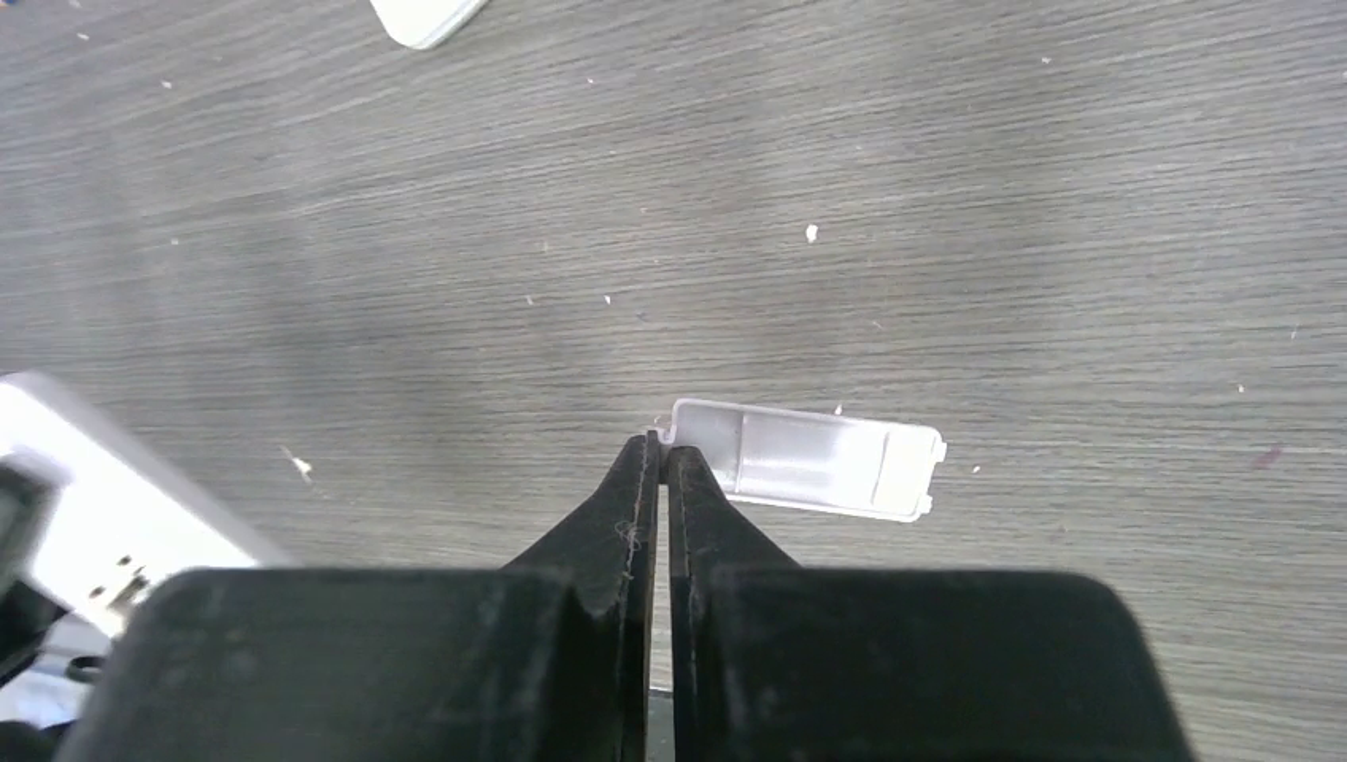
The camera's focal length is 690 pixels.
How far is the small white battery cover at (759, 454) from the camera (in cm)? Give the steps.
Real span ≈ 5.6 cm
Opposite edges: (662, 442), (932, 476)
Span in the image = √((932 - 662)² + (476 - 442)²) = 272 px
Depth = focal length · real span / span in the image = 690 · 5.6 / 272 = 14.2 cm
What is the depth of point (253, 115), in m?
0.30
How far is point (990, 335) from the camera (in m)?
0.22
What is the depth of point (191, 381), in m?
0.36
